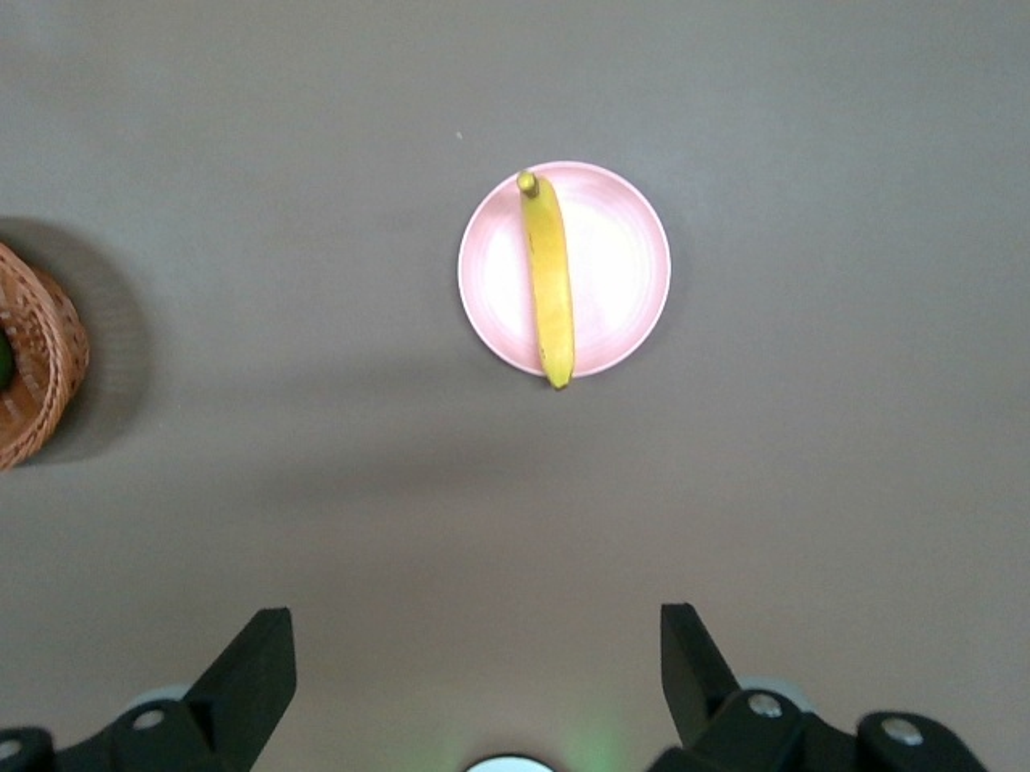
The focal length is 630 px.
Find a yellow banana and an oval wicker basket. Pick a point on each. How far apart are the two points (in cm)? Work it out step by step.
Yellow banana: pixel (547, 280), depth ≈ 55.8 cm
Oval wicker basket: pixel (47, 346), depth ≈ 59.9 cm
Difference across the image ≈ 48.7 cm
Depth difference = 59.9 − 55.8 = 4.1 cm
Straight-line distance = √(difference across the image² + depth difference²) = √(48.7² + 4.1²) = 48.9 cm
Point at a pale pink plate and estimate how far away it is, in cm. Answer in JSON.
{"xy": [620, 259], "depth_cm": 58.6}
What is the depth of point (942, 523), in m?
0.637
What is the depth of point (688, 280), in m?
0.598
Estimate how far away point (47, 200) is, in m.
0.604
